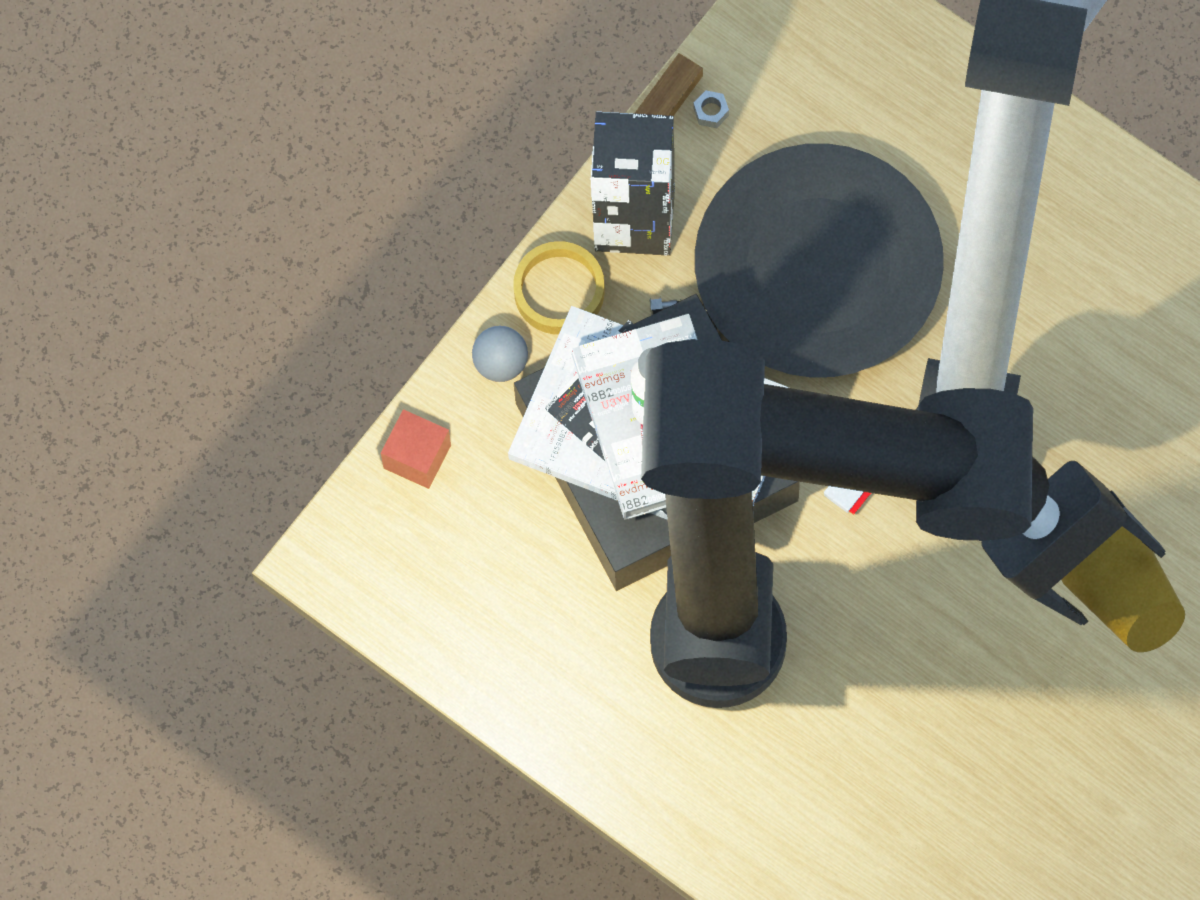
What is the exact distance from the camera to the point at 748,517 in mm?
4766

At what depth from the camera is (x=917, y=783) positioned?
5170 mm

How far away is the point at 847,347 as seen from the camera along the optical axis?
5.300 m

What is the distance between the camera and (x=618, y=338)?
17.022 ft

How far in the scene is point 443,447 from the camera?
5.251m

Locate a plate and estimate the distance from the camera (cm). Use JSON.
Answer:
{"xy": [819, 259], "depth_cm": 533.7}

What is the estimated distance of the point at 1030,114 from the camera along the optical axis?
461.5 cm

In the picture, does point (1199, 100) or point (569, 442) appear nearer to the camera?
point (569, 442)

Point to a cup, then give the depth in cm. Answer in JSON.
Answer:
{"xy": [1128, 592], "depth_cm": 493.9}

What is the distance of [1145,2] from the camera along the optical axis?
6.282 meters

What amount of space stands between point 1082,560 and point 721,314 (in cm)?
59.9

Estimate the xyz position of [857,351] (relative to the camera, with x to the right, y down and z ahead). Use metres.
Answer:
(0.260, -0.099, 5.295)

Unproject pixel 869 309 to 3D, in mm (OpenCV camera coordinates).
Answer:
(273, -142, 5320)

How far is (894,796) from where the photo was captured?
5.166 metres

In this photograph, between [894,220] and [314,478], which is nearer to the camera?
[894,220]

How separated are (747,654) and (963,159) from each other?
0.622m

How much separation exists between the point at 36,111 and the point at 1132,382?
1586 millimetres

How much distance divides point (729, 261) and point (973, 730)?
545mm
